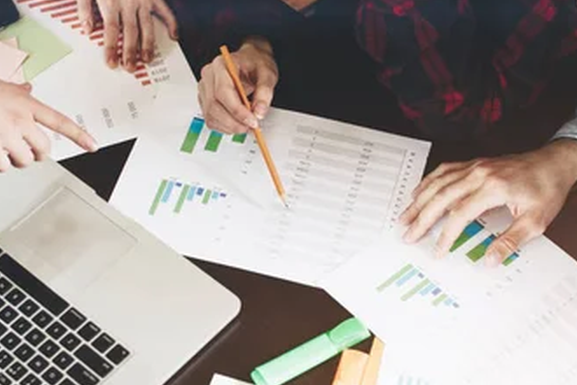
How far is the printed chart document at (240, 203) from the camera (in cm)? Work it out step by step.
Opposite edges: (127, 159), (395, 219)
Physical size ~ 33.5 cm
Size in the image = sqrt((395 - 127)**2 + (219 - 159)**2) = 275 px
Focal length ~ 980 px
Depth = focal length * physical size / size in the image = 980 * 33.5 / 275 = 119.4 cm
